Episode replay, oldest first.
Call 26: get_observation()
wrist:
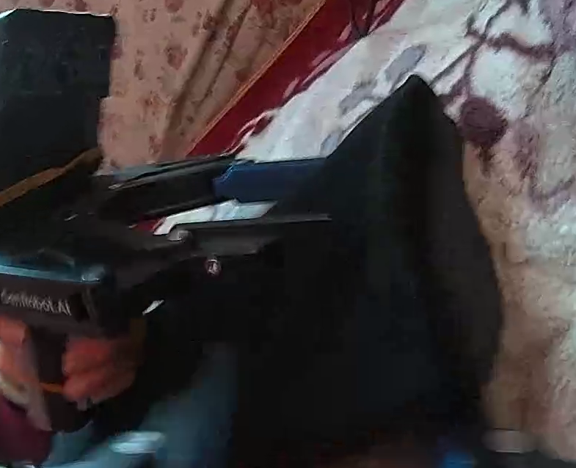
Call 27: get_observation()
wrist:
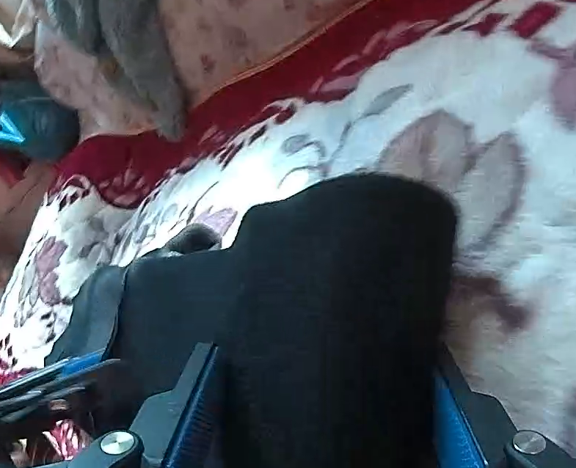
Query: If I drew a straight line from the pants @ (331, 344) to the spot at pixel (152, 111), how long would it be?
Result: Measured in 3D, the distance from the pants @ (331, 344) to the spot at pixel (152, 111) is 58.0 cm.
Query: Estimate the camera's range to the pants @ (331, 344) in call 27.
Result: The camera is separated from the pants @ (331, 344) in call 27 by 10.6 cm.
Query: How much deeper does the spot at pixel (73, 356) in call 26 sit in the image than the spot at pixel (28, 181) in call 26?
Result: Taking the spot at pixel (28, 181) in call 26 as the reference, the spot at pixel (73, 356) in call 26 is farther away by 4.1 cm.
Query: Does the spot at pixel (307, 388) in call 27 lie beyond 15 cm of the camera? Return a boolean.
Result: false
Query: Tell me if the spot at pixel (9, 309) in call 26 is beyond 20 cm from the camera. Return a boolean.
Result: false
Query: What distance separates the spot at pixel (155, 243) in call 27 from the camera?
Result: The depth at the spot at pixel (155, 243) in call 27 is 42.6 cm.
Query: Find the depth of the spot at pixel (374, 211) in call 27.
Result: The z-distance from the camera to the spot at pixel (374, 211) in call 27 is 12.0 cm.
